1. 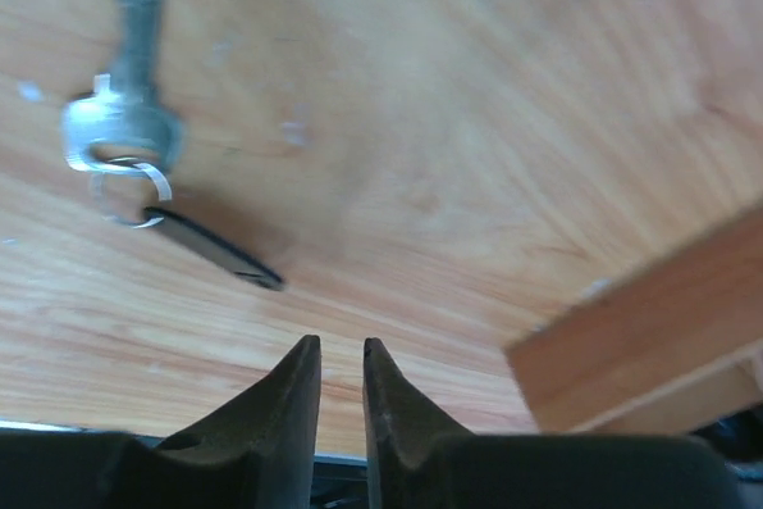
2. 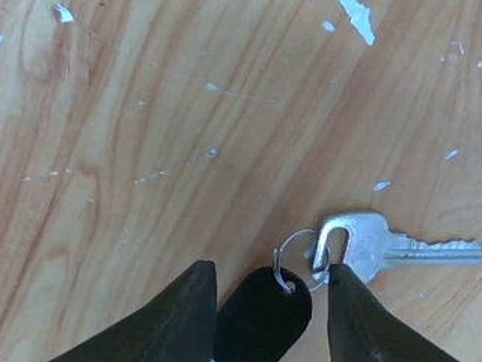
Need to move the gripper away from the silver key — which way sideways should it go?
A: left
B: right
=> A
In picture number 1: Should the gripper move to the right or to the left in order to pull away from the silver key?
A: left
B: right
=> B
